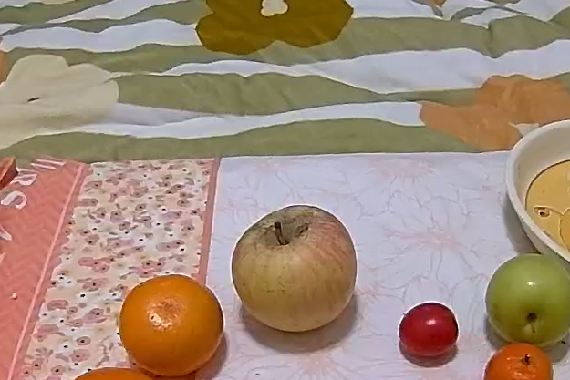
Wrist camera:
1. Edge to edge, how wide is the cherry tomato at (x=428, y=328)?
~33 mm
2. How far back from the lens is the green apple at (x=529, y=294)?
~354 mm
